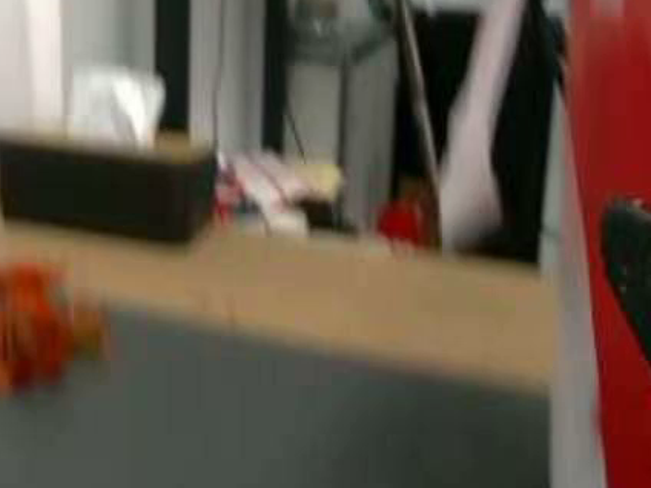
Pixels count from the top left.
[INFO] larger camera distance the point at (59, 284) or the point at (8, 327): The point at (59, 284).
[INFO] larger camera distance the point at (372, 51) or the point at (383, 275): The point at (372, 51).
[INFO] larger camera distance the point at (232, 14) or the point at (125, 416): The point at (232, 14).
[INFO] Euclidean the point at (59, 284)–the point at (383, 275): 32.0 centimetres.
